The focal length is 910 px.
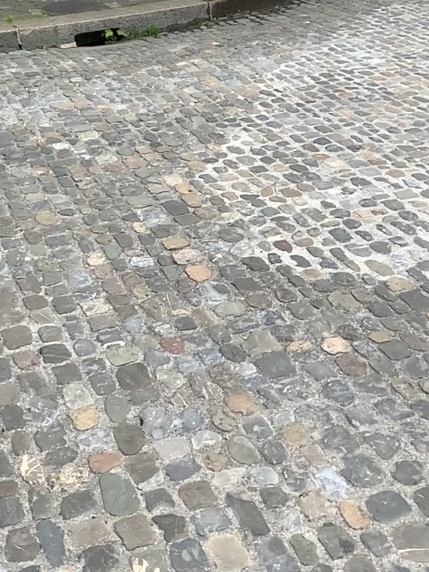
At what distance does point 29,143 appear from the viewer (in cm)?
458

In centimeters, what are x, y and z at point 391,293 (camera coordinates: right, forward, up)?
(60, 307, -2)

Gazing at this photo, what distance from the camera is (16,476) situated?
2335mm

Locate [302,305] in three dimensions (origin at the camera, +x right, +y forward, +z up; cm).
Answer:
(29, 303, -7)

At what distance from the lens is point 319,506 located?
2190 mm

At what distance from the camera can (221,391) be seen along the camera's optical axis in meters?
2.62

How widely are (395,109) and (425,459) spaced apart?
2842 mm

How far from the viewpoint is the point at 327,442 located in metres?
2.40

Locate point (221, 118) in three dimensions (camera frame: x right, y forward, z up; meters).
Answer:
(0.03, 4.79, 0.89)

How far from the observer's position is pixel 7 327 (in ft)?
9.79

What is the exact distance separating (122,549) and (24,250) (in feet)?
5.38

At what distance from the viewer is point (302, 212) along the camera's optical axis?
3.68 meters

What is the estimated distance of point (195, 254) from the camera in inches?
133

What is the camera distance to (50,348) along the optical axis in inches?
113
